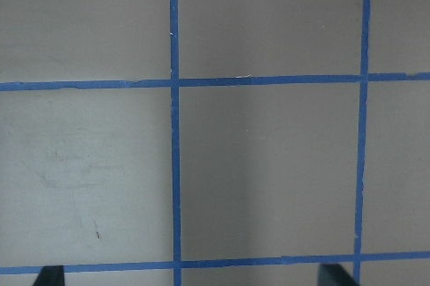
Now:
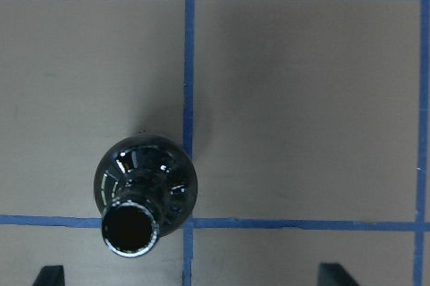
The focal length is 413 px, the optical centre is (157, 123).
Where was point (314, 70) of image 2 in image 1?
out of view
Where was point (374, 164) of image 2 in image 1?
[134, 31]
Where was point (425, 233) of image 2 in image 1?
[180, 88]
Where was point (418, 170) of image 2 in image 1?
[171, 34]
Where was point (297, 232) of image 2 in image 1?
[73, 92]
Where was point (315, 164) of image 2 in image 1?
[84, 32]
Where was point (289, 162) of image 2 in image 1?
[62, 31]
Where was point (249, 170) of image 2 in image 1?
[29, 40]
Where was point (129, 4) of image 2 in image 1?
out of view
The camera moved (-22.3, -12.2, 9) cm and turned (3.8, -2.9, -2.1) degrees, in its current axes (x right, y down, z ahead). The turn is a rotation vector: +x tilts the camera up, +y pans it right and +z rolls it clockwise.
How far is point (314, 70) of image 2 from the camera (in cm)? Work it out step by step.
Match in image 1: out of view, so can't triangulate
Depth by eye ≈ 42.6 cm
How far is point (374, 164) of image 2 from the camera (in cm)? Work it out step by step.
Match in image 1: (134, 31)
Lens distortion: small
Corrected for the turn = (134, 31) rotated by (-3.8, 2.9, 2.1) degrees = (158, 59)
Disparity in x = 158 - 374 = -216 px
Pixels from centre = 158 - 157 = 1 px
Depth = (focal length · move right - pixels from centre · move ahead) / disparity = (413 · (-22.3) - 1 · 9) / (-216) = (-9209.9 - 9) / (-216) = -9218.9 / (-216) = 42.7 cm
